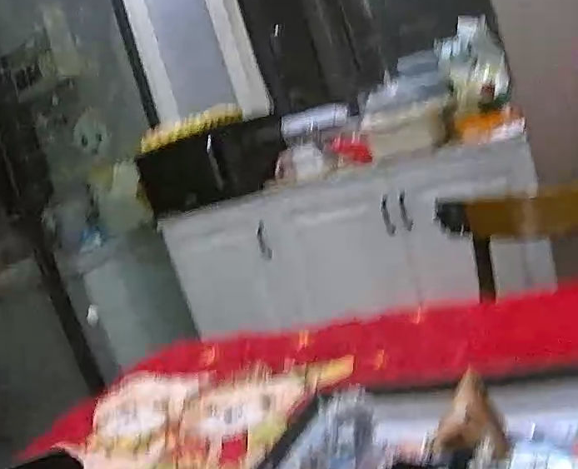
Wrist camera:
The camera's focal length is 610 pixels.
> I'd like the distance from the camera to pixel (507, 167). Round it.
1.7 meters
> Depth estimate for pixel (575, 393), please. Round it.
0.4 meters
> Estimate how far from the lens pixel (495, 189) is. Round it.
1.8 meters
> Measure pixel (81, 145) to pixel (507, 167), straight line. Round it.
1.5 meters
> What distance separates pixel (81, 145) from the camera? Round it.
2.2 meters
> Is pixel (29, 279) less than 4.6 meters out from the lens? (yes/no)
Yes
